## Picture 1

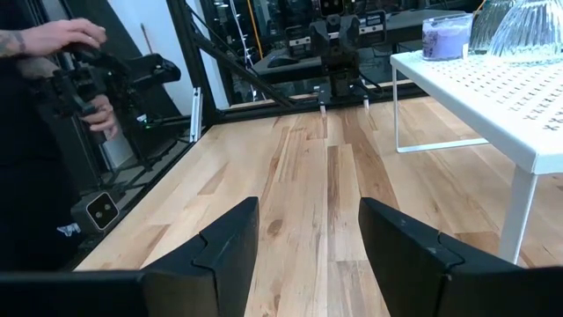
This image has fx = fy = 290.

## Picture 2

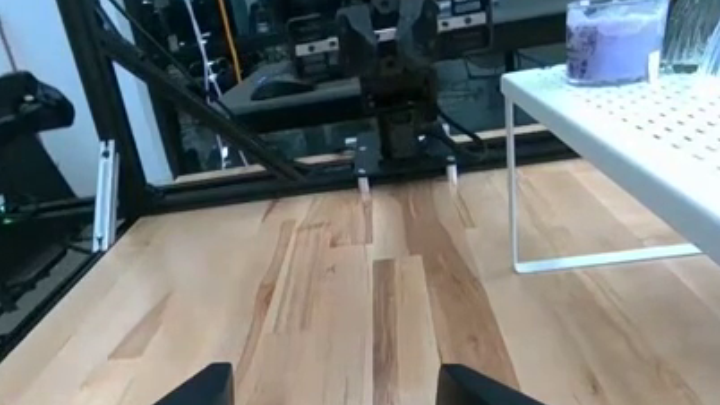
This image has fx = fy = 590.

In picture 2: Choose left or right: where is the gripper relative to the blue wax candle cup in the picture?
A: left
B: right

A

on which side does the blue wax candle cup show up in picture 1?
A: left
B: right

B

